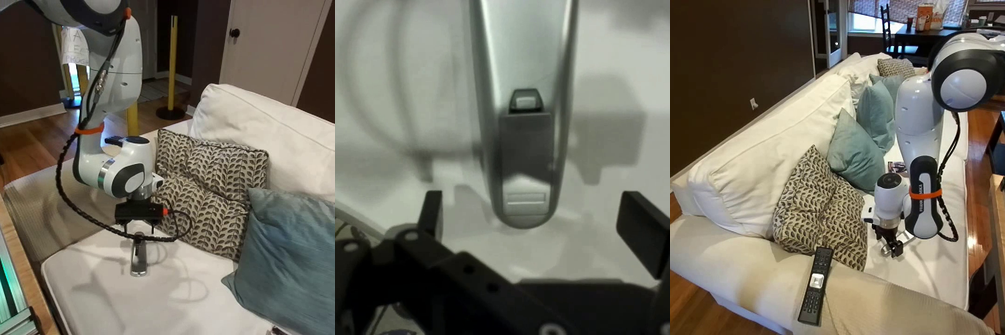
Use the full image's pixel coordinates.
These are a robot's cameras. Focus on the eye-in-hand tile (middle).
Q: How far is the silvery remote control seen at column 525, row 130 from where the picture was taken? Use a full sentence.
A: The distance from the camera to the silvery remote control seen at column 525, row 130 is 16.2 centimetres.
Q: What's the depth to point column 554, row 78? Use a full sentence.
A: In this image, the depth of point column 554, row 78 is roughly 16.2 centimetres.
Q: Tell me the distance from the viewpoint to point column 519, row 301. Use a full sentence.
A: In this image, the depth of point column 519, row 301 is roughly 7.8 centimetres.
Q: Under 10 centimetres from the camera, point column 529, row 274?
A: no
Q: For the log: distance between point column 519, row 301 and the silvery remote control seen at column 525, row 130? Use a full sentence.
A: Measured point to point, point column 519, row 301 and the silvery remote control seen at column 525, row 130 are 9.6 centimetres apart.
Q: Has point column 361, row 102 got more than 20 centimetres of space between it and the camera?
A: no
